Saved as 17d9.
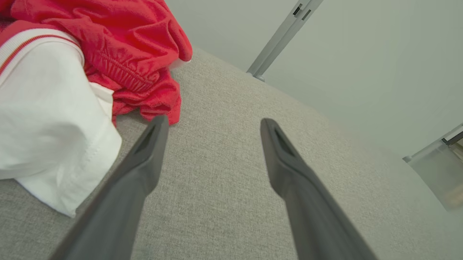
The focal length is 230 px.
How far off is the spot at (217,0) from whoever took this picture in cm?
around 59.7 cm
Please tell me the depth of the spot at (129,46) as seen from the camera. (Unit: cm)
around 17.1 cm
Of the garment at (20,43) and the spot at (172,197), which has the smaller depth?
the garment at (20,43)
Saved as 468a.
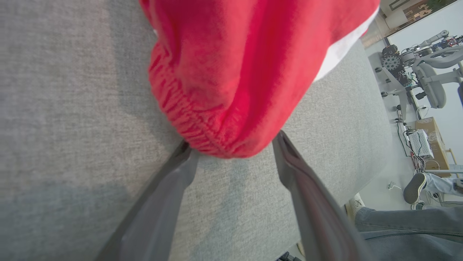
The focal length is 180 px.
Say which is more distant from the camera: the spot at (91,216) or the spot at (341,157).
the spot at (341,157)
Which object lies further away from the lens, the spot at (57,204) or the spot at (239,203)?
the spot at (239,203)
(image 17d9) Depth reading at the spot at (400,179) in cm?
around 51.4 cm
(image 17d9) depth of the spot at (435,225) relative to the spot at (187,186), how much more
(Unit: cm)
around 26.2 cm
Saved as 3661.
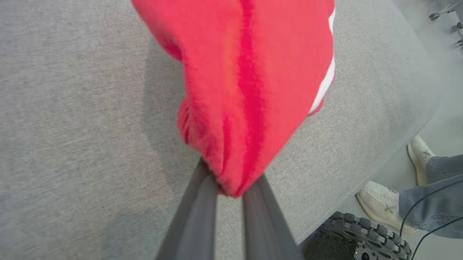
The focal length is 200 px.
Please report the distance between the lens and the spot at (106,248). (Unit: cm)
around 12.0 cm
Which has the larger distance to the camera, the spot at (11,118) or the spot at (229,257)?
the spot at (229,257)
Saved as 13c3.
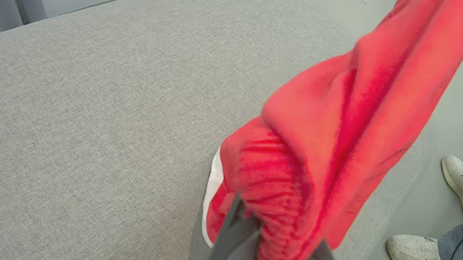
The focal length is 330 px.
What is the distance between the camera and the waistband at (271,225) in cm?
around 7.1 cm
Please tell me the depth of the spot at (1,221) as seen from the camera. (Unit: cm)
around 27.5 cm
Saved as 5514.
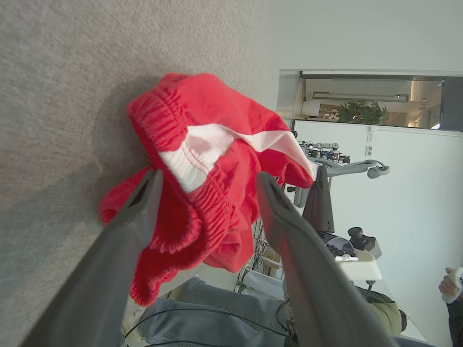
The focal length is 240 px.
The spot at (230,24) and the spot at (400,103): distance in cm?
around 433.3 cm
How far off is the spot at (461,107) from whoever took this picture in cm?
around 321.3 cm
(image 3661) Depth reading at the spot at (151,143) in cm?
around 14.2 cm
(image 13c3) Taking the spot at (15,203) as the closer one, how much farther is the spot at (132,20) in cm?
around 17.0 cm
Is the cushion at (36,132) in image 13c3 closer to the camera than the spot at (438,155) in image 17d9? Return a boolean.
true
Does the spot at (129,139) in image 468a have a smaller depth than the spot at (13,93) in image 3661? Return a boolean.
true
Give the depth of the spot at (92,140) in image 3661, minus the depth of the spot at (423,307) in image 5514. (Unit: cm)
-298.0 cm
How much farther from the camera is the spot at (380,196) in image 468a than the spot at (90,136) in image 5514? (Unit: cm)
96.0 cm
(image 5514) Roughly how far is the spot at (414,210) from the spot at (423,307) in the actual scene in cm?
around 119.9 cm
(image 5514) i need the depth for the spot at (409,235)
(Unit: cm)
around 323.0 cm
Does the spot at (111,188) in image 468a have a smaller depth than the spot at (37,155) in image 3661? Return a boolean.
true
